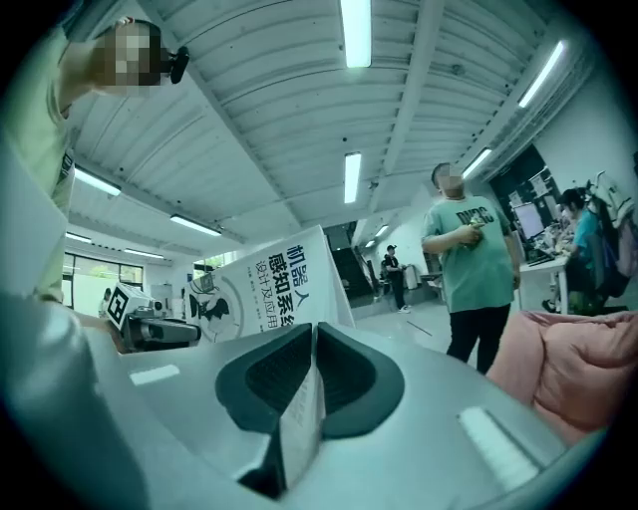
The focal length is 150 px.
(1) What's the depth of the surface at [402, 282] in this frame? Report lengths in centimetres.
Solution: Its depth is about 316.1 centimetres.
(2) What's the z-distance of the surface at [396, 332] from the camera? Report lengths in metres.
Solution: I'd say 2.139 metres.
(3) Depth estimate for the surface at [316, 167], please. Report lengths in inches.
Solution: Close to 87.1 inches.
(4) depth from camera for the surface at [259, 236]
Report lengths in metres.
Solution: I'd say 4.396 metres.
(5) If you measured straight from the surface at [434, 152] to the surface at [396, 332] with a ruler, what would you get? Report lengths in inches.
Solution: 127.7 inches
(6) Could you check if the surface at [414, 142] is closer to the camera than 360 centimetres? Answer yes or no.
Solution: yes
